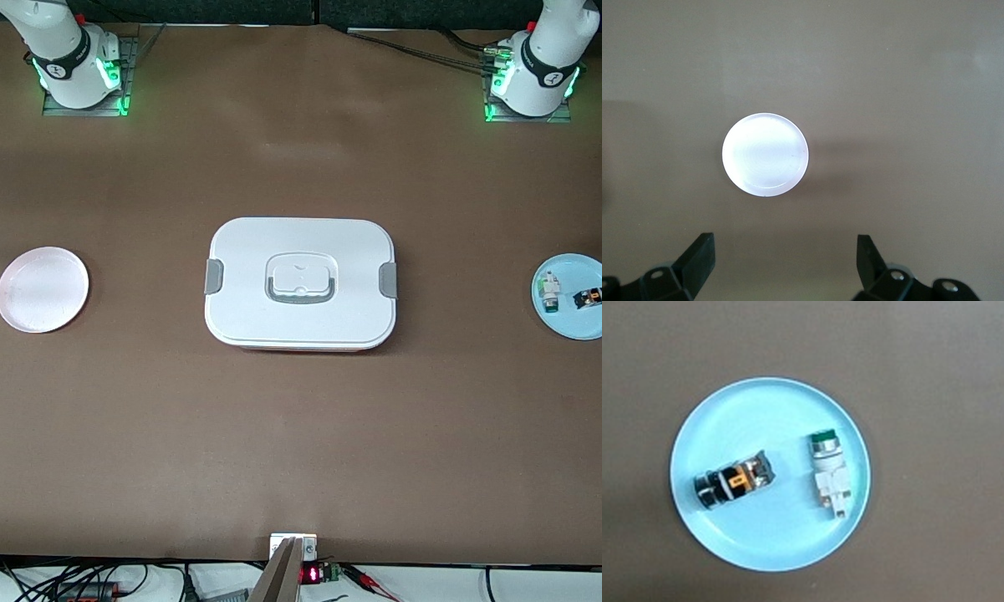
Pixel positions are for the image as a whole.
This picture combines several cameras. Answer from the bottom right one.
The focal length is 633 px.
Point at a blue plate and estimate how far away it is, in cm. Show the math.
Pixel: (716, 524)
Endpoints: (669, 474), (869, 474)
Span in the image = 869 - 669 = 200 px
Physical span ≈ 18.7 cm
Depth = focal length * physical span / span in the image = 633 * 18.7 / 200 = 59.2 cm
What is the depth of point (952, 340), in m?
0.59
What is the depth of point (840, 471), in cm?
57.0
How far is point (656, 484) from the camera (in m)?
0.60
